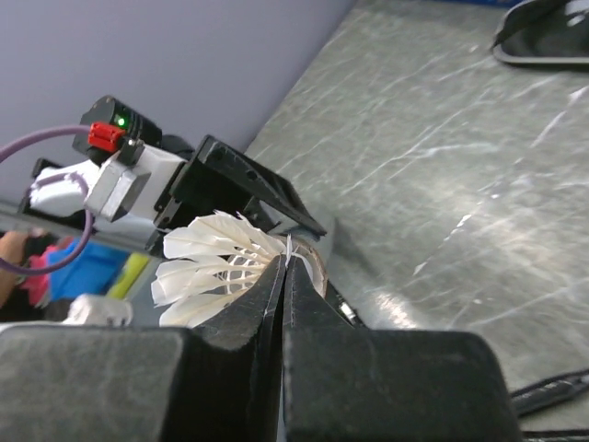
For this image, determine the depth of the point at (144, 52).
(A) 46.6 inches
(B) 26.2 inches
(C) 14.7 inches
(D) 8.2 inches
(B) 26.2 inches
depth of the point at (420, 102)
(A) 42.8 inches
(B) 23.7 inches
(B) 23.7 inches
What is the true 3D distance from the point at (557, 174) to the point at (144, 52)?
(A) 27.4 inches
(B) 17.6 inches
(A) 27.4 inches
Depth reading at the point at (508, 282)?
(A) 4.0 inches
(B) 8.3 inches
(C) 17.4 inches
(D) 36.3 inches
(C) 17.4 inches
What's the camera depth reading for the point at (465, 250)?
(A) 19.1 inches
(B) 34.7 inches
(A) 19.1 inches
How far does the camera sit from the point at (557, 174)?
(A) 30.1 inches
(B) 6.0 inches
(C) 10.2 inches
(D) 17.6 inches
(D) 17.6 inches
Depth estimate for the point at (312, 203), please.
(A) 12.1 inches
(B) 26.6 inches
(B) 26.6 inches
How far from the camera would you say the point at (109, 200) is?
(A) 24.9 inches
(B) 10.1 inches
(C) 15.8 inches
(D) 39.2 inches
(B) 10.1 inches
